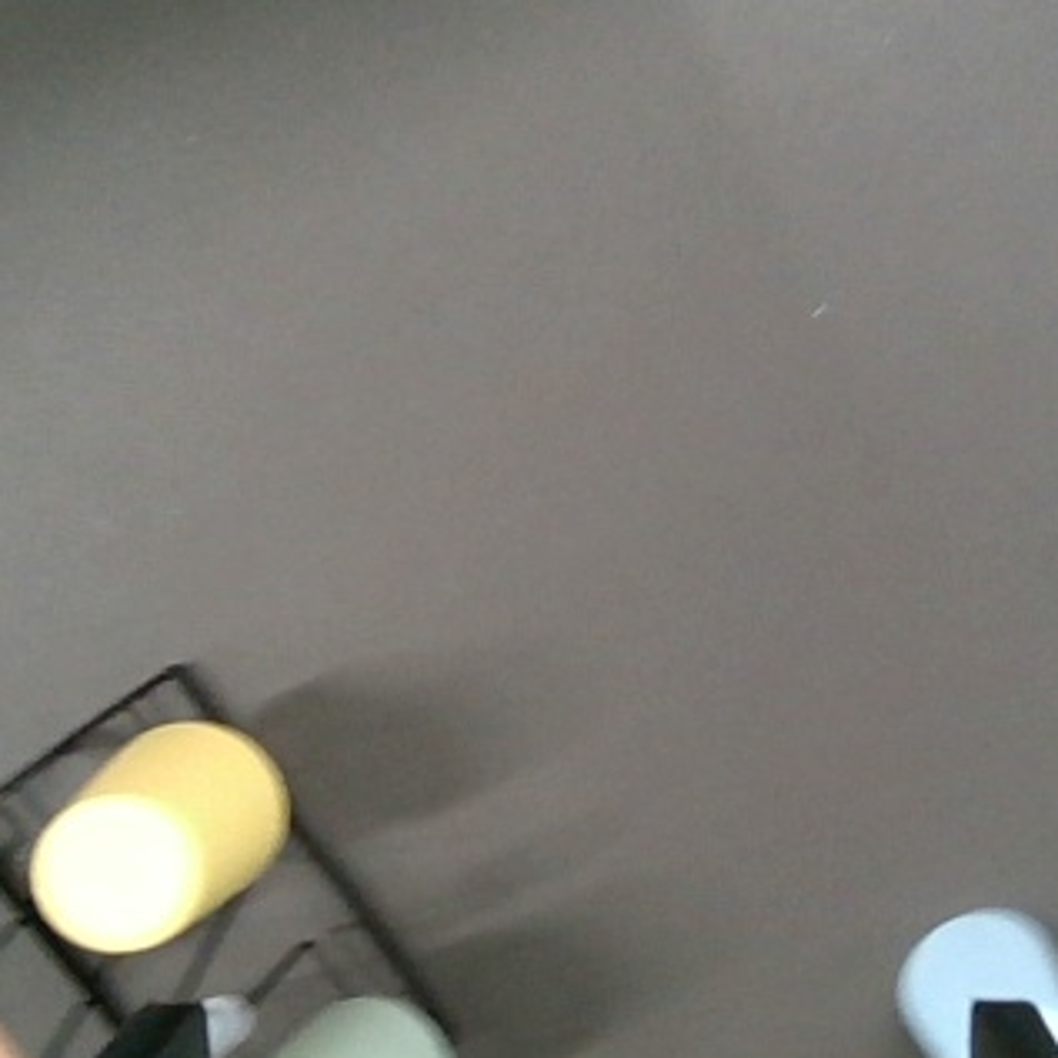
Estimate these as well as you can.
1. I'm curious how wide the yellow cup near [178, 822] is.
0.067 m
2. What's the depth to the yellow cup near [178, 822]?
0.462 m
